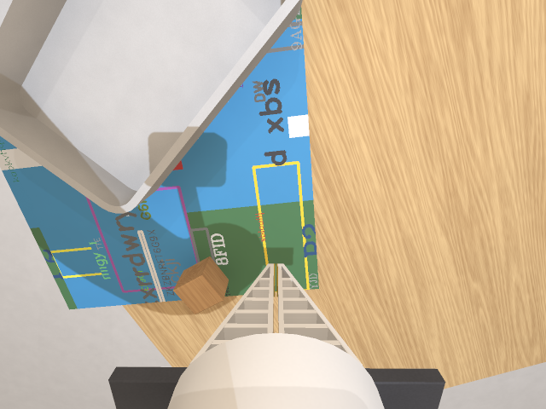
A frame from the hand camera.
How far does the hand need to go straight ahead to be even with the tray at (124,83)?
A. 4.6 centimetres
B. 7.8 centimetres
B. 7.8 centimetres
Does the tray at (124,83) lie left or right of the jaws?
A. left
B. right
A. left
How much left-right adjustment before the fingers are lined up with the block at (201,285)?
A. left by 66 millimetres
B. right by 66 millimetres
A. left by 66 millimetres
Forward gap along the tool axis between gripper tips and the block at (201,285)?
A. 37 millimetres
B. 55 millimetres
B. 55 millimetres
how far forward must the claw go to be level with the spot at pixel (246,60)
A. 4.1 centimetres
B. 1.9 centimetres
A. 4.1 centimetres
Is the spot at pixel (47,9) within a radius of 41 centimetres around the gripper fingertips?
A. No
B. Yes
B. Yes
